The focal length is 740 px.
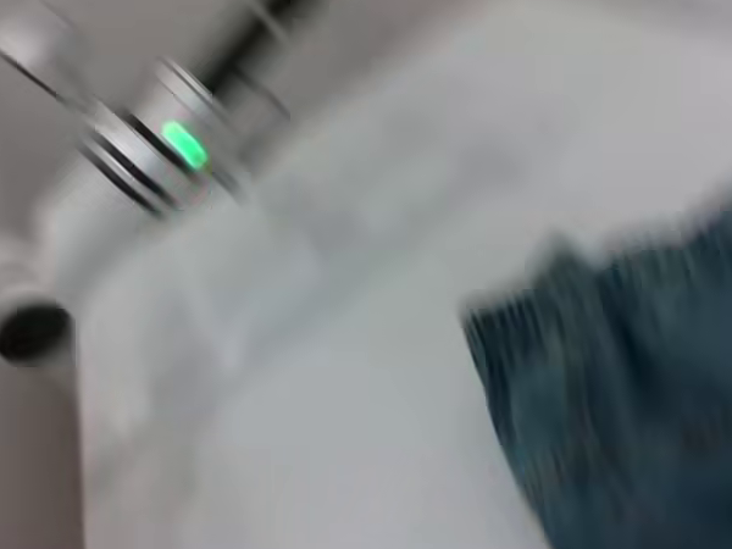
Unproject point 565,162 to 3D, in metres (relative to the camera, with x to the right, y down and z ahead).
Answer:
(0.135, -0.075, 0.498)

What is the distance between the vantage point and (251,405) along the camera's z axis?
48.9 centimetres

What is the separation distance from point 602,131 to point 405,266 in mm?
162

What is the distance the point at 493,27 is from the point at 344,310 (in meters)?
0.32

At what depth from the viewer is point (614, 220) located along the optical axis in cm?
44.2

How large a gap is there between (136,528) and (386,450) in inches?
6.77

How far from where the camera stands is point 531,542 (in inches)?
12.96

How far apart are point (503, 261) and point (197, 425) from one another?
0.762 ft

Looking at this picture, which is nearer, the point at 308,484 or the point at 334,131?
the point at 308,484

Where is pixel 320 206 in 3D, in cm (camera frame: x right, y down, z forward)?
(-3.8, -5.7, 61.9)

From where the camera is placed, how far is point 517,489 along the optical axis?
13.80 inches

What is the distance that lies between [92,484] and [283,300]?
181 millimetres

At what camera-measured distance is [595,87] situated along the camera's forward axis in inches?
21.13

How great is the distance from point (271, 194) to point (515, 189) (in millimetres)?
251

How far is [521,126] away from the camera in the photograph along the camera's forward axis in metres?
0.55

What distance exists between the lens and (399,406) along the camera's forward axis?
0.42 meters

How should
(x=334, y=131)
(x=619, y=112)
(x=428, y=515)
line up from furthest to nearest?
(x=334, y=131) > (x=619, y=112) > (x=428, y=515)

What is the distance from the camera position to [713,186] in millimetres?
422

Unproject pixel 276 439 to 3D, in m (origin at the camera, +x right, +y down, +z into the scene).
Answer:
(-0.055, 0.102, 0.456)

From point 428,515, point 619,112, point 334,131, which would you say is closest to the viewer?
point 428,515

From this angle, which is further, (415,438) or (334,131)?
(334,131)

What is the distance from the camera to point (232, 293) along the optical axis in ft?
1.95
